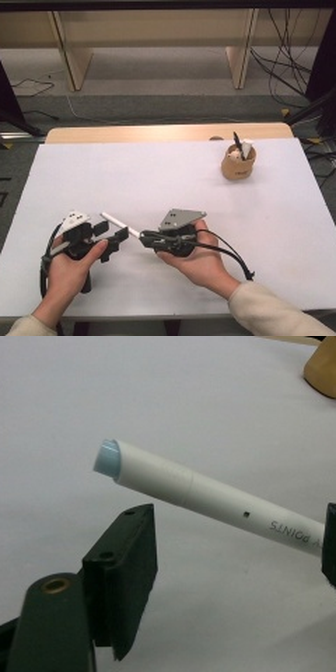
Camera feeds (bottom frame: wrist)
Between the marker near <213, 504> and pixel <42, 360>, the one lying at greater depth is pixel <42, 360>.
